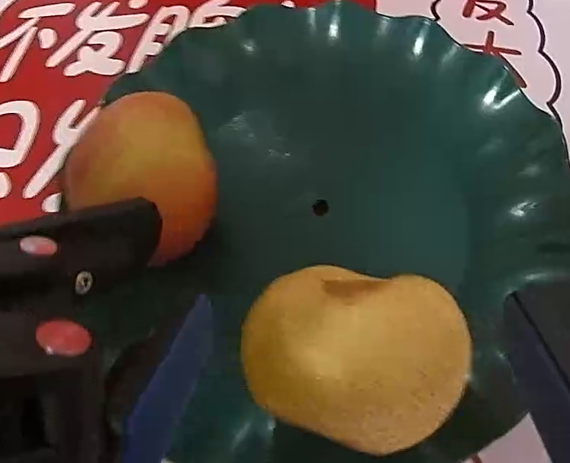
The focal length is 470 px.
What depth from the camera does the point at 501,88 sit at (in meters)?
0.205

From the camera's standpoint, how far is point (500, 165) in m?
0.197

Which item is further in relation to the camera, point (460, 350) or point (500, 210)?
point (500, 210)

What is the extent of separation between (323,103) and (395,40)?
5.3cm

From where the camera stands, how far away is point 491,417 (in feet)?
0.478

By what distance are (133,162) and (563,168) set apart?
180 millimetres

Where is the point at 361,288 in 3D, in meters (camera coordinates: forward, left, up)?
(0.133, -0.022, -0.017)

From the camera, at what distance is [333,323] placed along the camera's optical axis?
4.94 inches

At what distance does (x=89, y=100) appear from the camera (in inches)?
10.16

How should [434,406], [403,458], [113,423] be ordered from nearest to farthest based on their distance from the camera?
1. [113,423]
2. [434,406]
3. [403,458]

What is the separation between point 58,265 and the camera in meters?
0.079

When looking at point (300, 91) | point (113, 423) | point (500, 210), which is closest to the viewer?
point (113, 423)

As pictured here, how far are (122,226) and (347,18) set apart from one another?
0.605 ft

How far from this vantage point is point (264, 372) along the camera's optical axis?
13.3cm

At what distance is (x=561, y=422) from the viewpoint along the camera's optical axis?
68mm

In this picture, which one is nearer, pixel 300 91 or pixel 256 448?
pixel 256 448

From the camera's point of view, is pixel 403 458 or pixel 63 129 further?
pixel 63 129

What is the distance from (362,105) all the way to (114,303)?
0.495 ft

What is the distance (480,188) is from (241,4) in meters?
0.196

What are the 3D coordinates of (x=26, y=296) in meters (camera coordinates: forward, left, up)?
(0.071, 0.045, -0.012)

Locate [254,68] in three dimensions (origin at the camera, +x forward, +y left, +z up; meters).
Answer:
(0.234, 0.017, 0.085)

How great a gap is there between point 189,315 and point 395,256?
4.59 inches

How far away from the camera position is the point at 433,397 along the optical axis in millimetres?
122
